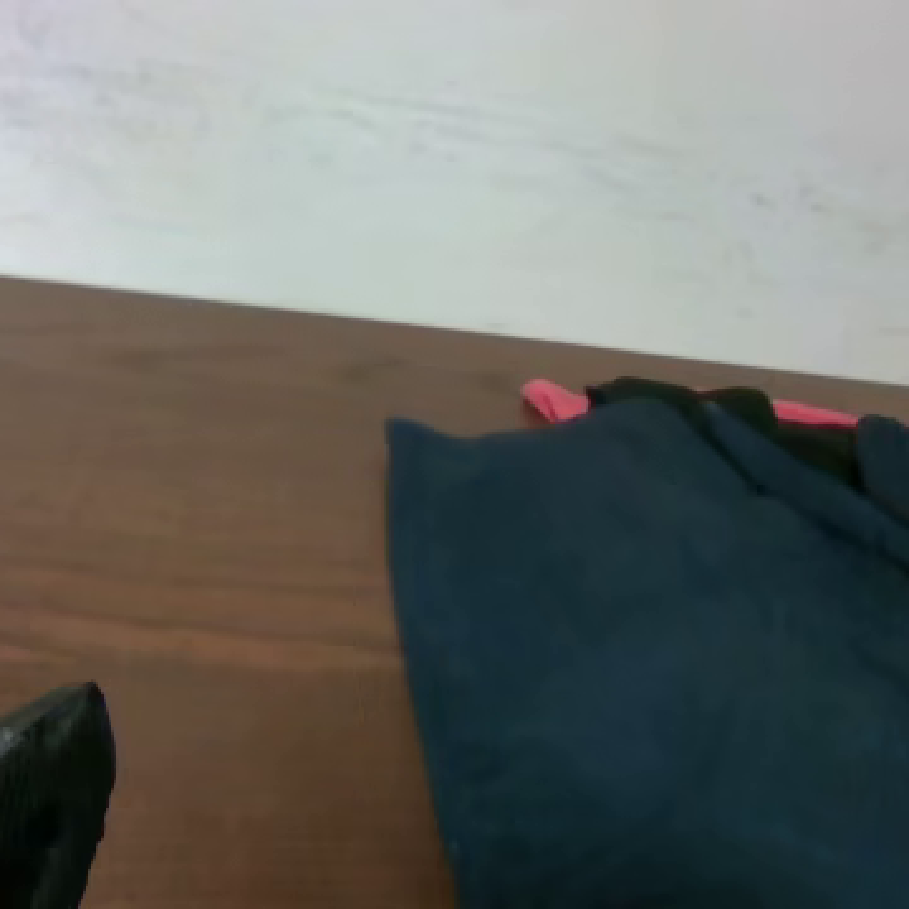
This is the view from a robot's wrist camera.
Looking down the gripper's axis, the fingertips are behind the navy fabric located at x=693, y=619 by 221 millimetres.
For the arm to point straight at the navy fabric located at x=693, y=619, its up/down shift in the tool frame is 143 millimetres down.
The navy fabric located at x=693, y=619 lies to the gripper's right.
